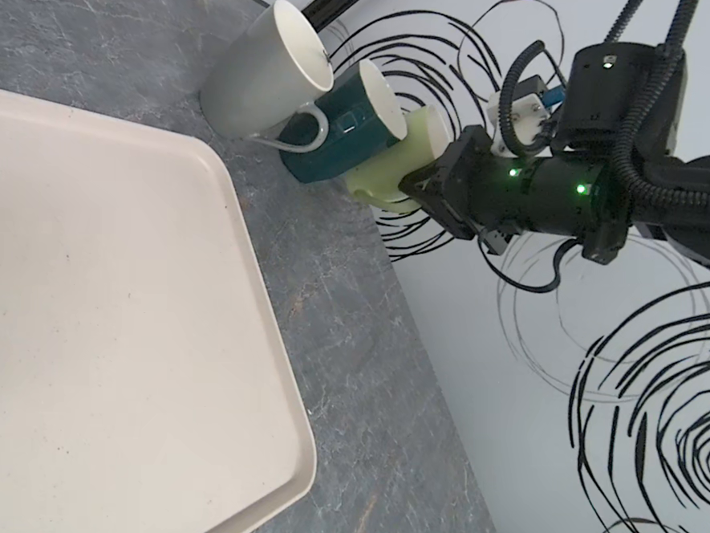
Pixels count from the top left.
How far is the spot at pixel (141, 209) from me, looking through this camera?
About 35.4 cm

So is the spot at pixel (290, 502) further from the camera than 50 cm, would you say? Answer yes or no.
No

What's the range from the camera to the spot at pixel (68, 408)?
About 25.5 cm

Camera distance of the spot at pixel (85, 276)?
About 29.3 cm

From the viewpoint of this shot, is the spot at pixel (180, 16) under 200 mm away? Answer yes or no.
No

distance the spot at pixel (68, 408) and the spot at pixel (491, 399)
About 58.7 cm

